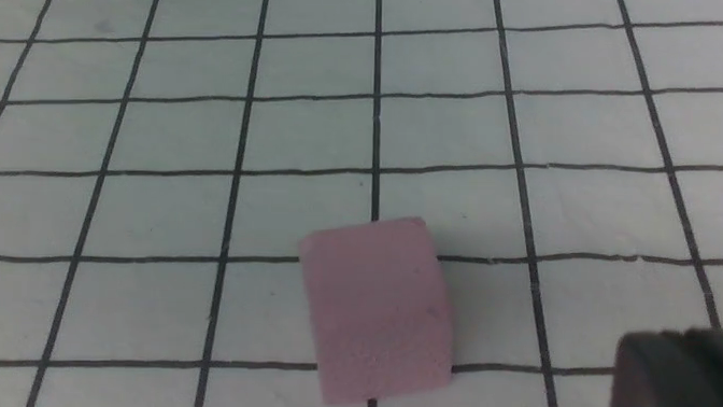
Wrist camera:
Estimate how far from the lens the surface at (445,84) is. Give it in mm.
Approx. 365 mm
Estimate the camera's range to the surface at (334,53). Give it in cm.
Approx. 38.2 cm
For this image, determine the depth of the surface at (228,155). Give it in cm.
Approx. 34.2 cm
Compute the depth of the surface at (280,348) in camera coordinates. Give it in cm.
Approx. 28.4 cm
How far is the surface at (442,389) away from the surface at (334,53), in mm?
Approx. 159 mm
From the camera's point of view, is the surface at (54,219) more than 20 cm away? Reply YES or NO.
YES
